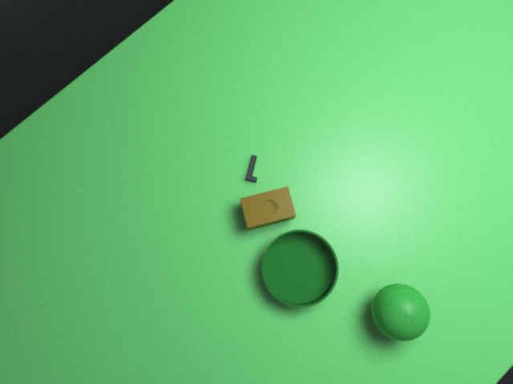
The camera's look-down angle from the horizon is 79°.
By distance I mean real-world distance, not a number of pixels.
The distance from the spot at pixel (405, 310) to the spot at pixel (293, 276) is 0.140 m.
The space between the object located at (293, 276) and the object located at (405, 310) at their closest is 0.048 m.
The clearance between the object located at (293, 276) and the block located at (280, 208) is 0.016 m.
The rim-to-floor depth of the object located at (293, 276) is 0.025 m.
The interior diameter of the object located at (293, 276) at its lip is 0.091 m.
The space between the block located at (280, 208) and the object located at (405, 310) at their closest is 0.136 m.
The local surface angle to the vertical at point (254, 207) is 90°.
